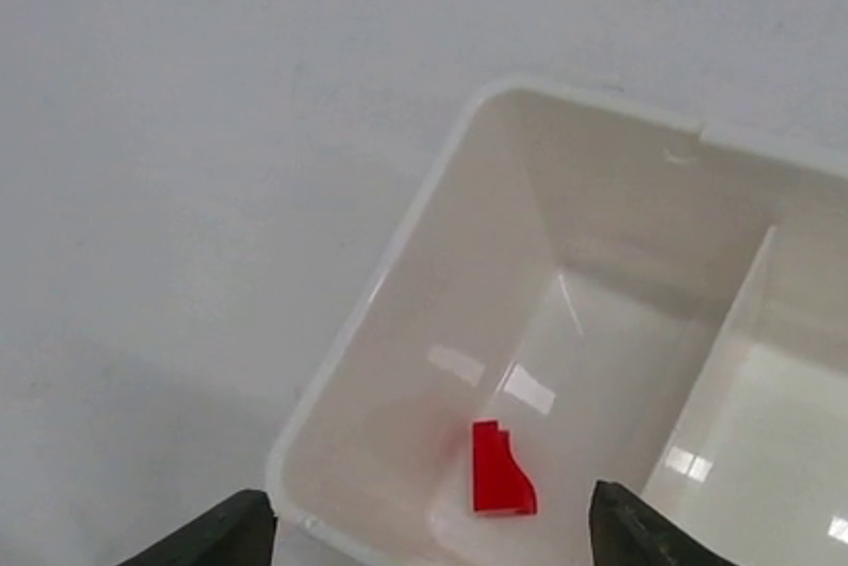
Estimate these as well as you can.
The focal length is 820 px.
Question: The single red brick: how wide?
Answer: 1.8 cm

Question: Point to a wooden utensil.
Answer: This photo doesn't show any wooden utensil.

